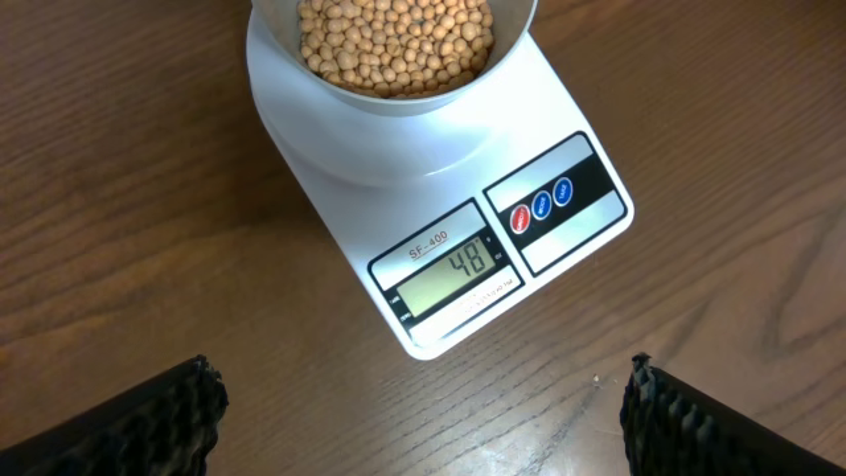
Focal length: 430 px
Should the hand be moved left or right to match up with the display?
Answer: Right
Should the hand be moved left or right to match up with the white scale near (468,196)?
Answer: Right
8 cm forward along the gripper axis — would that still leave it short of the white scale? Write 1 for yes and 0 for no.
Answer: 1
In this picture, how far from the camera is the display?
Answer: 22.8 cm
